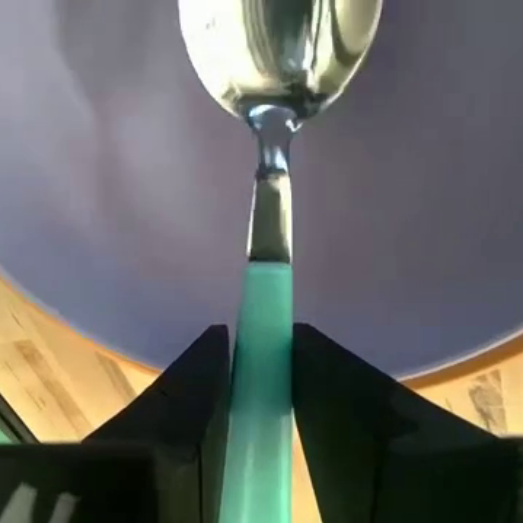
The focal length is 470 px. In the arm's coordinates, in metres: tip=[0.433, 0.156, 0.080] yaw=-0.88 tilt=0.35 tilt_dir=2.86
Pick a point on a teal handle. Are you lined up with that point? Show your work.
Teal handle: pixel (257, 475)
Spot straight below the gripper: (263, 343)
Offset right in the image ≈ 0.005 m
Offset up in the image ≈ -0.007 m
Image right, in the arm's axes = (cos(yaw), sin(yaw)) = (cos(-0.88), sin(-0.88)) = (0.637, -0.771)
Image up, in the arm's axes = (-sin(yaw), cos(yaw)) = (0.771, 0.637)
Move = offset right × image right + offset up × image up = 0.005 × (0.637, -0.771) + (-0.007) × (0.771, 0.637) = (-0.002, -0.008) m
New position = tip + move = (0.433, 0.156) + (-0.002, -0.008) = (0.431, 0.148) m
Distance to move = √((-0.002)² + (-0.008)²) = 0.008 m
Lined up (within 0.02 m)? 0.008 < 0.02, so yes
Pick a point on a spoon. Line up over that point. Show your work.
Spoon: pixel (265, 67)
Spot straight below the gripper: (263, 343)
Offset right in the image ≈ -0.011 m
Offset up in the image ≈ 0.053 m
Image right, in the arm's axes = (cos(yaw), sin(yaw)) = (cos(-0.88), sin(-0.88)) = (0.637, -0.771)
Image up, in the arm's axes = (-sin(yaw), cos(yaw)) = (0.771, 0.637)
Move = offset right × image right + offset up × image up = -0.011 × (0.637, -0.771) + 0.053 × (0.771, 0.637) = (0.034, 0.042) m
New position = tip + move = (0.433, 0.156) + (0.034, 0.042) = (0.467, 0.198) m
Distance to move = √(0.034² + 0.042²) = 0.054 m
Lined up before the move (within 0.02 m)? 0.054 ≥ 0.02, so no
